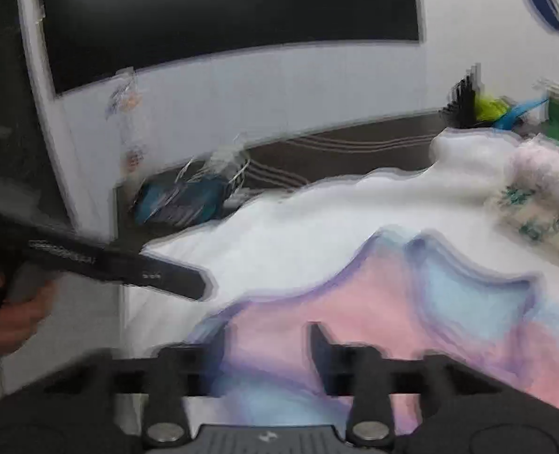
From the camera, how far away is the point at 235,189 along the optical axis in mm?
532

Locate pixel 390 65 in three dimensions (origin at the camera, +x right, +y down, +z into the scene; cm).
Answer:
(78.9, -114.9, 222.0)

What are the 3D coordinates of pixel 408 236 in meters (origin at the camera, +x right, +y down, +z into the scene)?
(0.139, 0.009, 0.361)

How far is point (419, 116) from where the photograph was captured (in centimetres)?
86.4

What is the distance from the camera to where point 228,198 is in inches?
18.45

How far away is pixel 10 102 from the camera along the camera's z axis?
1348mm

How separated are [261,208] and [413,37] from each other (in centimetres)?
245.9

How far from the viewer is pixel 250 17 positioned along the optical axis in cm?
173.0

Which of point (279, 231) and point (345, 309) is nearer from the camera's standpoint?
point (345, 309)

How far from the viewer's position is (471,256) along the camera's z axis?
1.050 feet

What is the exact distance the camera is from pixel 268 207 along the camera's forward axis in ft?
1.416

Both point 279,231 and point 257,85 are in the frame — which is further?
point 257,85

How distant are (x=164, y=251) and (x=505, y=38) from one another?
2.809 meters

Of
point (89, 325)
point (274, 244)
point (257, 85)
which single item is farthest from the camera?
point (257, 85)

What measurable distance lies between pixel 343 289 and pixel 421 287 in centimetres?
7.0

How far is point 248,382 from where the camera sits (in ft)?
0.728

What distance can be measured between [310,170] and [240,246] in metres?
0.250

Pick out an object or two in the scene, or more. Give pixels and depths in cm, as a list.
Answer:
- bottle (126, 129): 50.3 cm
